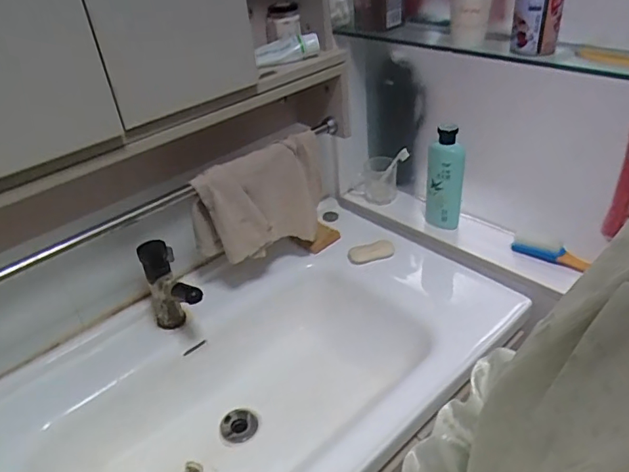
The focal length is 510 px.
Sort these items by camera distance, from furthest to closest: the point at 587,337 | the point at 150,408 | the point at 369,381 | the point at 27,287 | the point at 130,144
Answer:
1. the point at 369,381
2. the point at 150,408
3. the point at 27,287
4. the point at 130,144
5. the point at 587,337

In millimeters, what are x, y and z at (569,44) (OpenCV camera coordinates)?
(366, -274, 726)

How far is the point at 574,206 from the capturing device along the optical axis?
2.892 ft

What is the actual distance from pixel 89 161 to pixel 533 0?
61.4cm

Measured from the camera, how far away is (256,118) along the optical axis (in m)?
0.80

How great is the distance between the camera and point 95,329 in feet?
2.86

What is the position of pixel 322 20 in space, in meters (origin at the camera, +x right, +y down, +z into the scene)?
(0.013, -0.348, 0.818)

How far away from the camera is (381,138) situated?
1.08 meters

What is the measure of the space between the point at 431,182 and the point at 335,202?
0.25 m

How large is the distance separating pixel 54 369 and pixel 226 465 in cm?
31.5

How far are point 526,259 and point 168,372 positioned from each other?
0.68 metres

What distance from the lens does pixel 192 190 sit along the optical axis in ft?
2.52

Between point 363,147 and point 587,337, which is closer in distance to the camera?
point 587,337

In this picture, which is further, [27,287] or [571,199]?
[571,199]

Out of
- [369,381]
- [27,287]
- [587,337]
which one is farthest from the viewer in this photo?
[369,381]

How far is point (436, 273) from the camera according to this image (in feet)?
3.31

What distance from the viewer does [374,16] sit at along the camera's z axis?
0.89 meters

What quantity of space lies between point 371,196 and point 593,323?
35.62 inches

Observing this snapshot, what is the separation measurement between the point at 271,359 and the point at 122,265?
12.51 inches

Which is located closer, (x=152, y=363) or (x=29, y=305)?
(x=29, y=305)

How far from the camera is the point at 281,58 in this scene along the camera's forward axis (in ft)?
2.53

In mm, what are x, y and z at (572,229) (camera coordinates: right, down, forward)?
(456, -12, 894)

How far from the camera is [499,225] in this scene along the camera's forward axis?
0.95 meters
